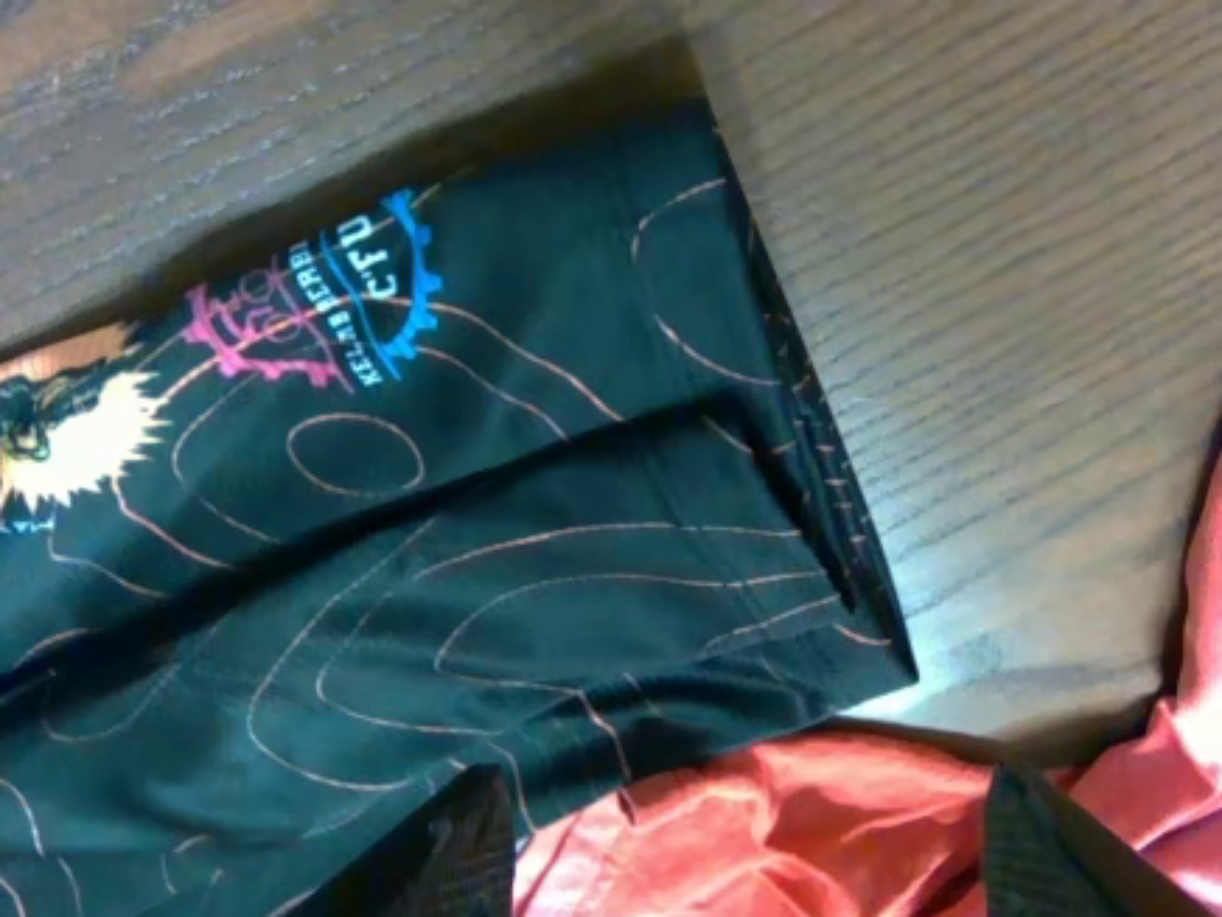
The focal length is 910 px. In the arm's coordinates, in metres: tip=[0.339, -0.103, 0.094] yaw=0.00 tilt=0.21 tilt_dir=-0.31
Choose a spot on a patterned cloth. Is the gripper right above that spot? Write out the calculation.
Patterned cloth: at (404, 520)
Going straight down, the gripper lands at: (650, 465)
Offset right in the picture: about -0.048 m
Offset up in the picture: about -0.011 m
Picture right, in the arm's axes = (cos(yaw), sin(yaw)) = (cos(0.00), sin(0.00)) = (1.000, 0.000)
Picture up, in the arm's axes = (-sin(yaw), cos(yaw)) = (0.000, 1.000)
Move = offset right * picture right + offset up * picture up = -0.048 * (1.000, 0.000) + (-0.011) * (0.000, 1.000) = (-0.048, -0.011) m
Goal = tip + move = (0.339, -0.103) + (-0.048, -0.011) = (0.291, -0.114) m
Length of the move = sqrt((-0.048)^2 + (-0.011)^2) = 0.049 m
Lined up (within 0.02 m)? 0.049 >= 0.02, so no
